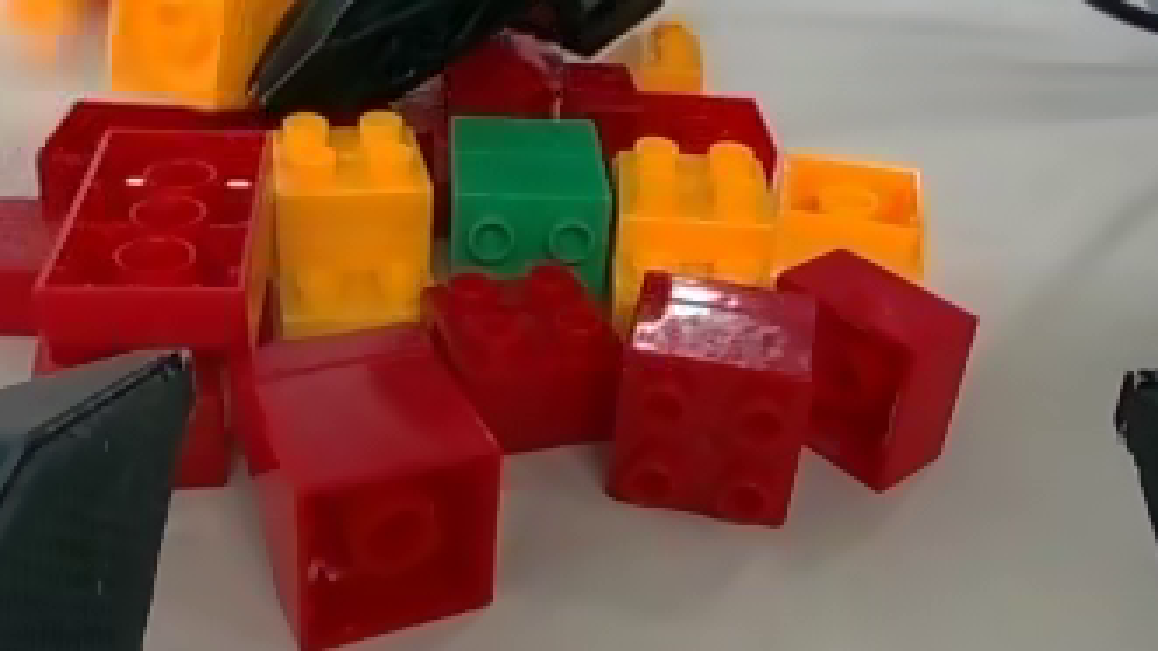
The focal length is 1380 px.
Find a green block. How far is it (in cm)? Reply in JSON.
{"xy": [533, 194], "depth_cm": 24.9}
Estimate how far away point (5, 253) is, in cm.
24.3
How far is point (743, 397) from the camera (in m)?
0.212
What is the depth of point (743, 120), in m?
0.303
